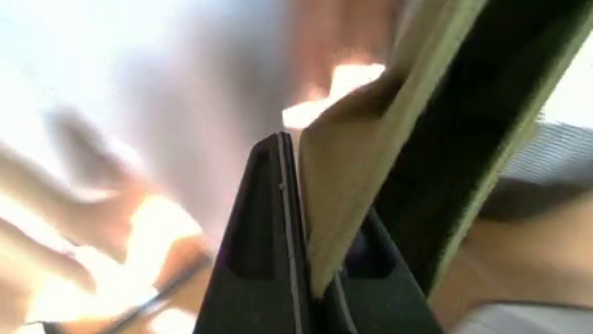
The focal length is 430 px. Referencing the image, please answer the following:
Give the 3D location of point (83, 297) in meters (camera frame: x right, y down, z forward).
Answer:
(-0.418, 0.256, 0.807)

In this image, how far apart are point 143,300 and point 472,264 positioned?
2.063 feet

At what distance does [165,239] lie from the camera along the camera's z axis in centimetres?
86.8

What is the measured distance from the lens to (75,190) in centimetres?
63.6

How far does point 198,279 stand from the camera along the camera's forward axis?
0.833m

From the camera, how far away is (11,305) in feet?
2.473

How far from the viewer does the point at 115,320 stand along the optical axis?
808 millimetres

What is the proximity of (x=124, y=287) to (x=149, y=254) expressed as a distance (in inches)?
3.14

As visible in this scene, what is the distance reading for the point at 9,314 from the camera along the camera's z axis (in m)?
0.757

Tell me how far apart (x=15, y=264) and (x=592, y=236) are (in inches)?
39.17

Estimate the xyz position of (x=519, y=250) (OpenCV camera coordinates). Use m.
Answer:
(0.404, 0.153, 0.823)

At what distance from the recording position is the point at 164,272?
84.4 cm

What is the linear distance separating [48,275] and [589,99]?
2.754 feet

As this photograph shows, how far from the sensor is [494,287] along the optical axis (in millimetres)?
795

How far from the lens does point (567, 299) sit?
790mm

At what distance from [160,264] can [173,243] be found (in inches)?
1.94

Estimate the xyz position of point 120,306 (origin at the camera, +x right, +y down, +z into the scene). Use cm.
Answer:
(-34.8, 27.6, 81.9)

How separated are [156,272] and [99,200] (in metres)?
0.226
